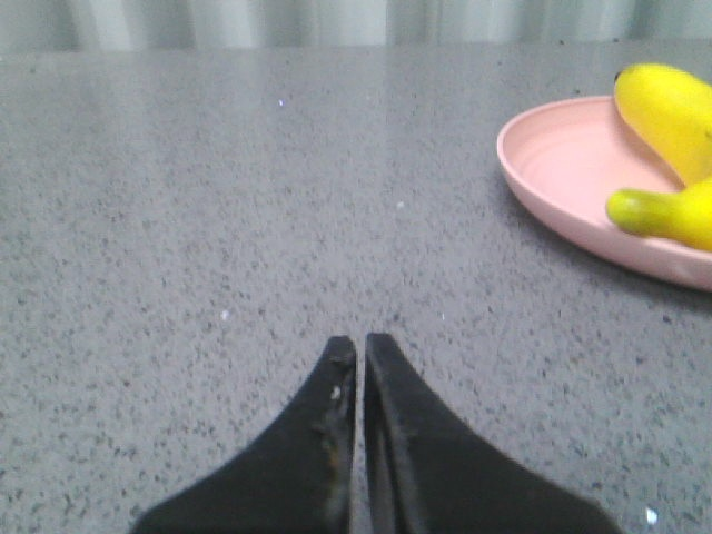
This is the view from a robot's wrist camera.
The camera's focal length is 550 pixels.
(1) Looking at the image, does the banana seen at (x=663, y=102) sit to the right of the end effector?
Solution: yes
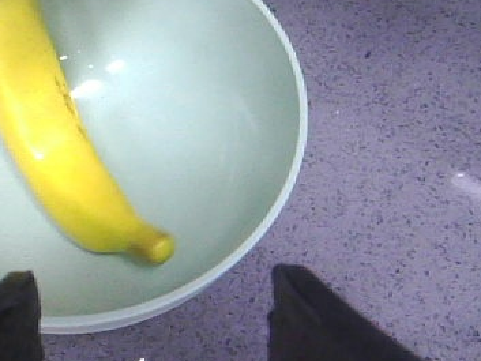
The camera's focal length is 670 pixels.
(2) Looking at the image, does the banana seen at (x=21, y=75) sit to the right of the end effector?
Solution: no
